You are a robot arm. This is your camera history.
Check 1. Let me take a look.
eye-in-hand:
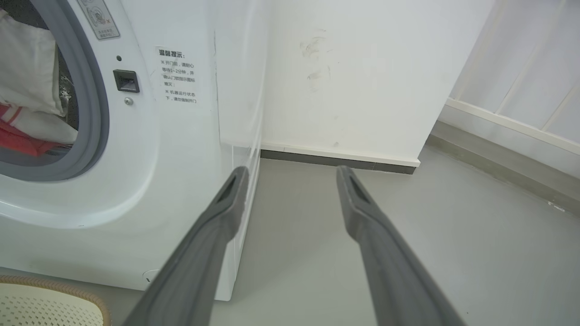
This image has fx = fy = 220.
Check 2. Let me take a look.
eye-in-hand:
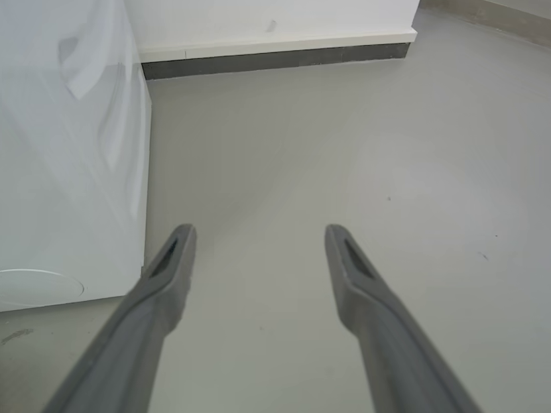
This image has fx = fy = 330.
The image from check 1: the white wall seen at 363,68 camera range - 76.4 cm
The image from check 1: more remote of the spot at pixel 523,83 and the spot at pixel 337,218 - The spot at pixel 523,83
